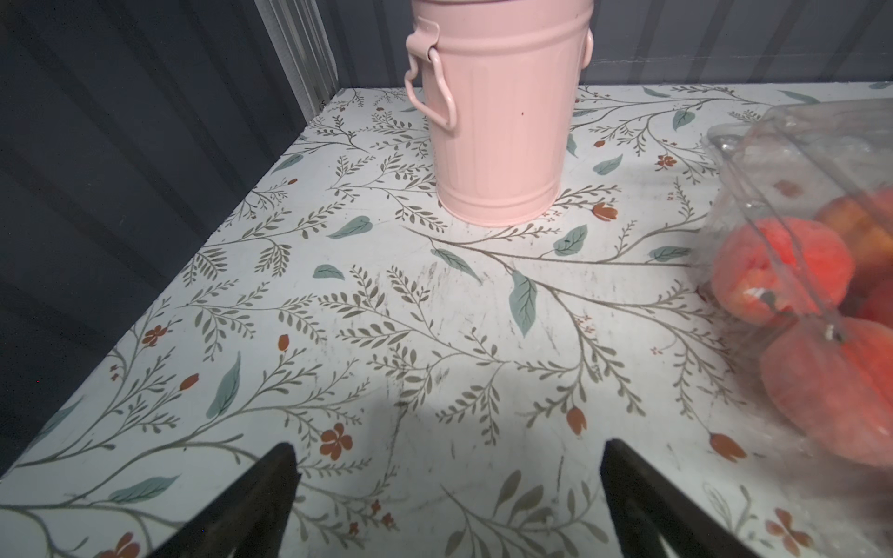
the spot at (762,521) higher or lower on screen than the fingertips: lower
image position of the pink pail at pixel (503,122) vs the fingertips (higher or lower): higher
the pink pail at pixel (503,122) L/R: right
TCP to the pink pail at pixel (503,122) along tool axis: 11 cm
